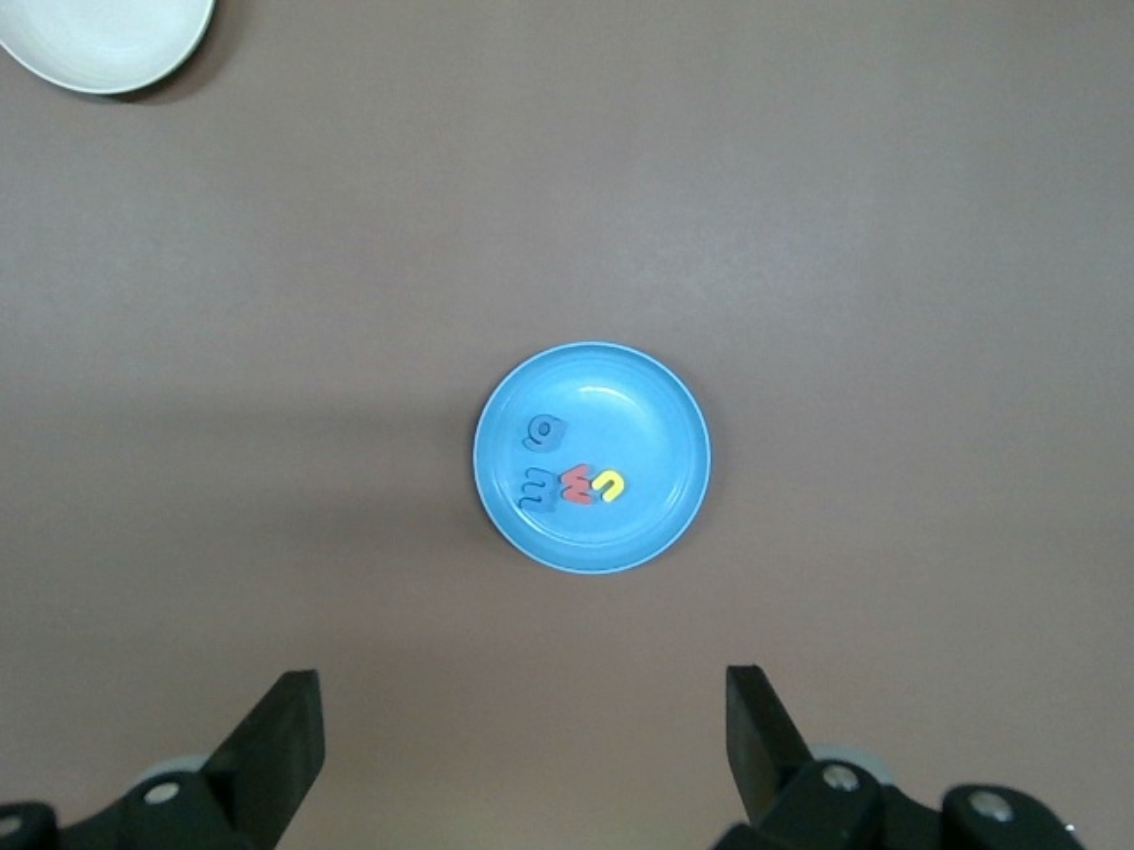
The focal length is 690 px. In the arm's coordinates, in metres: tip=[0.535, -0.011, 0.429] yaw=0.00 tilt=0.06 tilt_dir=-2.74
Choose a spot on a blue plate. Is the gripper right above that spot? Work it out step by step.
Blue plate: at (592, 434)
Going straight down, the gripper lands at: (579, 429)
Gap right in the picture ≈ 0.012 m
Gap up in the picture ≈ -0.005 m
Picture right, in the arm's axes = (cos(yaw), sin(yaw)) = (cos(0.00), sin(0.00)) = (1.000, 0.000)
Picture up, in the arm's axes = (-sin(yaw), cos(yaw)) = (0.000, 1.000)
Move = gap right × picture right + gap up × picture up = 0.012 × (1.000, 0.000) + (-0.005) × (0.000, 1.000) = (0.012, -0.005) m
New position = tip + move = (0.535, -0.011) + (0.012, -0.005) = (0.547, -0.016) m
Length of the move = √(0.012² + (-0.005)²) = 0.013 m
Lined up (within 0.02 m)? 0.013 < 0.02, so yes
